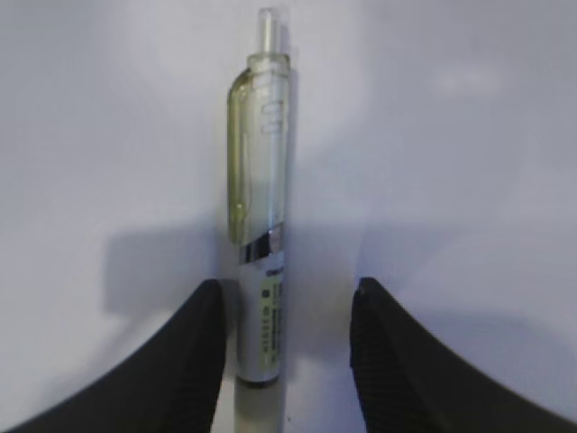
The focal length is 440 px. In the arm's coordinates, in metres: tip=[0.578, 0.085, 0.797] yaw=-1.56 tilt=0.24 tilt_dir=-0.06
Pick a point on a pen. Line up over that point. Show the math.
Pen: at (260, 226)
Where the gripper would land: (285, 292)
Gap right in the image ≈ -0.007 m
Gap up in the image ≈ 0.020 m
Image right, in the arm's axes = (cos(yaw), sin(yaw)) = (cos(-1.56), sin(-1.56)) = (0.011, -1.000)
Image up, in the arm's axes = (-sin(yaw), cos(yaw)) = (1.000, 0.011)
Move = gap right × image right + gap up × image up = -0.007 × (0.011, -1.000) + 0.020 × (1.000, 0.011) = (0.020, 0.007) m
Goal = tip + move = (0.578, 0.085) + (0.020, 0.007) = (0.598, 0.092) m
Distance to move = √(0.020² + 0.007²) = 0.021 m
Lined up to begin with (within 0.02 m)? 0.021 ≥ 0.02, so no
